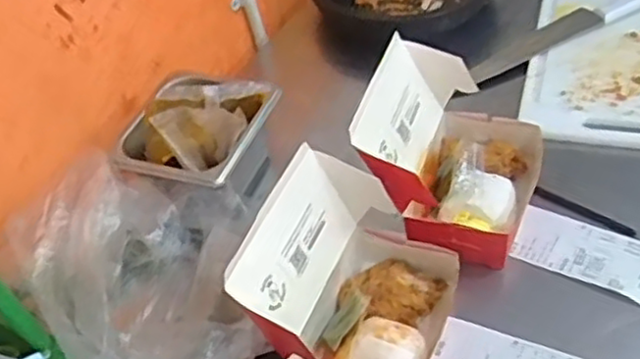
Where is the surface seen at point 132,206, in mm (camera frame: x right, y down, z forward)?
(-208, 32, 817)

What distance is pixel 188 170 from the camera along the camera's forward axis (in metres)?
0.81

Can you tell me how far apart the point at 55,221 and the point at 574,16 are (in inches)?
29.92

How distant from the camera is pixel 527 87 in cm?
94.5

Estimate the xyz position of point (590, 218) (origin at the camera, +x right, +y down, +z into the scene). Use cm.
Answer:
(31.2, 4.4, 78.3)

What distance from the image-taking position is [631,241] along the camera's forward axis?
74.4 cm

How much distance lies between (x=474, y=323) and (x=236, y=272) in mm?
259

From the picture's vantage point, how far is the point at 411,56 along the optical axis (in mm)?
809

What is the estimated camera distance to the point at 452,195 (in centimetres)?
77.7

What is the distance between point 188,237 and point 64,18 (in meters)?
0.31

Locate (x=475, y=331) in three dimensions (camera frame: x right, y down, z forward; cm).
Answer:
(16.1, 15.7, 70.5)

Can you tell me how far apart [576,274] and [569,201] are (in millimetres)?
106

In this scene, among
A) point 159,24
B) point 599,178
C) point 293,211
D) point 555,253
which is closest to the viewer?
point 293,211

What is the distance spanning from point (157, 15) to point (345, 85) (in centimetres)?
27.3

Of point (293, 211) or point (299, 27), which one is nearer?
point (293, 211)

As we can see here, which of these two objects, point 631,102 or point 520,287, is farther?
point 631,102

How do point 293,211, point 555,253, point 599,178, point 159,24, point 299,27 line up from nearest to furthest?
point 293,211 → point 555,253 → point 599,178 → point 159,24 → point 299,27

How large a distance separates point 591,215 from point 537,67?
0.869ft

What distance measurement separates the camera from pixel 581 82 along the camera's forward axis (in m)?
0.92

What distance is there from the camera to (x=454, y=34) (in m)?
1.04

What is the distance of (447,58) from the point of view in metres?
0.81

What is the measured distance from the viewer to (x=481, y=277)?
2.455 feet
